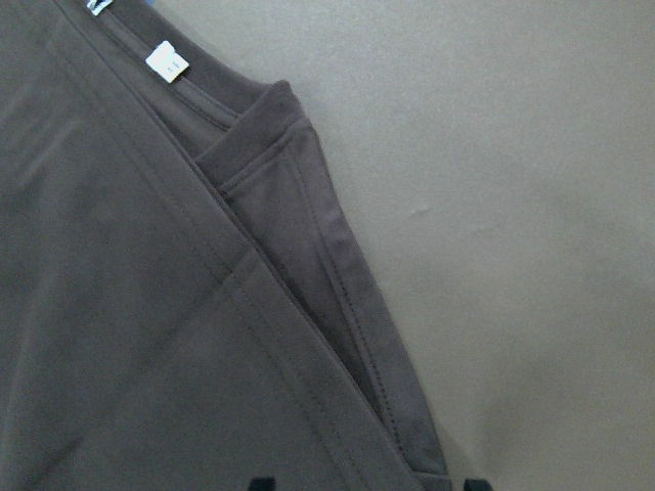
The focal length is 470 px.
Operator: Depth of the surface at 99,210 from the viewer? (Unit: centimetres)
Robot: 21.2 centimetres
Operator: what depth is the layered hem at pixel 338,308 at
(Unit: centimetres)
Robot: 17.6 centimetres
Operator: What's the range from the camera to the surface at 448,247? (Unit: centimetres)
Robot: 16.7 centimetres
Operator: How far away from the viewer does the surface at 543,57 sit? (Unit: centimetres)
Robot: 16.4 centimetres
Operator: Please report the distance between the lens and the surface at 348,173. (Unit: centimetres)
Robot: 18.1 centimetres
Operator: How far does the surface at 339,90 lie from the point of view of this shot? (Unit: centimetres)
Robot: 18.5 centimetres
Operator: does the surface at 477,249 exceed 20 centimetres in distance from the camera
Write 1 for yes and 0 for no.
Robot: 0
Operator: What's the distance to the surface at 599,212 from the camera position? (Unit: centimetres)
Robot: 15.4 centimetres
